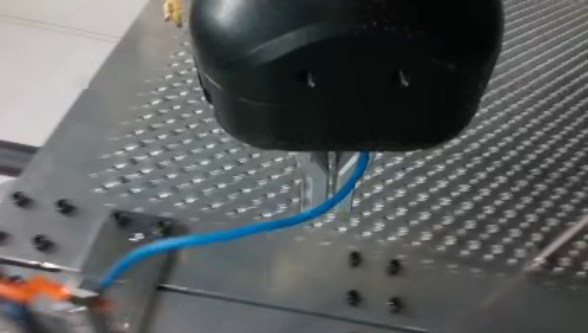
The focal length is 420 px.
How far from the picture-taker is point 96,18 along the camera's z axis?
1.518 m

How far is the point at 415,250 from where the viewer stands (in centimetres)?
32.9

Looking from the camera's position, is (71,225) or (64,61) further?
(64,61)

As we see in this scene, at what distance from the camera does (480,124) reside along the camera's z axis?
450mm

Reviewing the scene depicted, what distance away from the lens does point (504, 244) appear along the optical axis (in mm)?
347

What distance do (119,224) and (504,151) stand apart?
0.361 metres

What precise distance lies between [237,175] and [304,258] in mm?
91

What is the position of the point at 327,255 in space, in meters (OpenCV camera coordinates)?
(0.022, 0.060, 0.312)

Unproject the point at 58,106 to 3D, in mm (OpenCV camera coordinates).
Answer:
(-753, -219, 1336)

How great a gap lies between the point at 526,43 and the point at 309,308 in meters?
0.514

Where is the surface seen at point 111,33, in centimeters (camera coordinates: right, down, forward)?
(-68.5, -52.2, 156.0)

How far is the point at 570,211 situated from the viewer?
38.7 cm

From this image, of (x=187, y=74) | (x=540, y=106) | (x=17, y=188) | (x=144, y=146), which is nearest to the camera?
(x=17, y=188)

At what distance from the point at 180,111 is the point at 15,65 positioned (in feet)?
4.473

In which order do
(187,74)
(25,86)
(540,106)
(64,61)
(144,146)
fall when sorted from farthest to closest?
(64,61) → (25,86) → (540,106) → (187,74) → (144,146)

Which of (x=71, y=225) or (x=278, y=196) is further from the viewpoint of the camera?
(x=278, y=196)

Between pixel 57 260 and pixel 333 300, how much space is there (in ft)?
0.604

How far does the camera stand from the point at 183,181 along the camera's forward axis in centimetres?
33.4

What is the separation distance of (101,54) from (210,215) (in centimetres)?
144.0

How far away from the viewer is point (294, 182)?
353 millimetres

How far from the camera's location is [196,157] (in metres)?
0.353

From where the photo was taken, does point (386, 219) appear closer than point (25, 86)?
Yes

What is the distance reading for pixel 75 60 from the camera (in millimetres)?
1480
